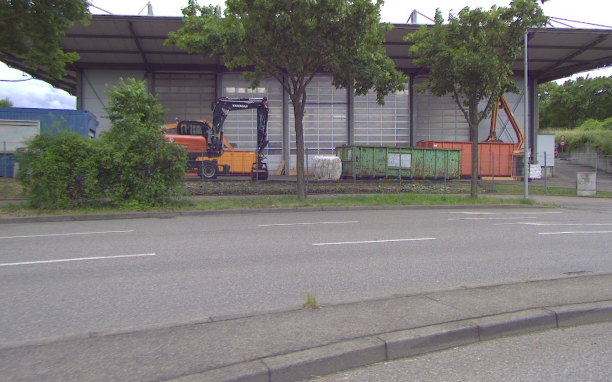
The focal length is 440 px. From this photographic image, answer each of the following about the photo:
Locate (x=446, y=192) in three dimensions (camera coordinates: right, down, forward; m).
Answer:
(6.21, 0.04, 20.02)

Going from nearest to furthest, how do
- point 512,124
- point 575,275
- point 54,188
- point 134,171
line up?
point 575,275 → point 54,188 → point 134,171 → point 512,124

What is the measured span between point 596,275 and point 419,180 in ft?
61.0

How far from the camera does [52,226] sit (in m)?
10.3

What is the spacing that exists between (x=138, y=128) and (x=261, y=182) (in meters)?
8.29

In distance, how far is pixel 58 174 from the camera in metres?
13.1

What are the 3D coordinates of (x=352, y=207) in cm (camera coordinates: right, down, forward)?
(166, 56, 1605)

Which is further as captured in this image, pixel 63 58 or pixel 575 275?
pixel 63 58

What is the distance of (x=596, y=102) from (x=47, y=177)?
8240 centimetres

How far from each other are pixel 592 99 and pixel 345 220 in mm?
82173

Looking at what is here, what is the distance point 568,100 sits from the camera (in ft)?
252

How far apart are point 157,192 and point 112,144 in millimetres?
2085

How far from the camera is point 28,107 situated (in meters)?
18.5

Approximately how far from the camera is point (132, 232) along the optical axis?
926cm

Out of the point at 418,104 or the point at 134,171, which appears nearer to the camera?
the point at 134,171

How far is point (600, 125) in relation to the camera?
52.3 m

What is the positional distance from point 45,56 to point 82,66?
58.7ft

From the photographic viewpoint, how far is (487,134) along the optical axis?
33.9 m

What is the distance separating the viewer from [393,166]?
79.6 ft

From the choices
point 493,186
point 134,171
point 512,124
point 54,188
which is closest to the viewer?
point 54,188

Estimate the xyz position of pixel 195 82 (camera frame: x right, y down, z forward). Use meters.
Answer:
(-8.20, -7.76, 32.21)

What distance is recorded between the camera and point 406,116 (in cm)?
3505

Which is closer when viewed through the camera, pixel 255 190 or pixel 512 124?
pixel 255 190
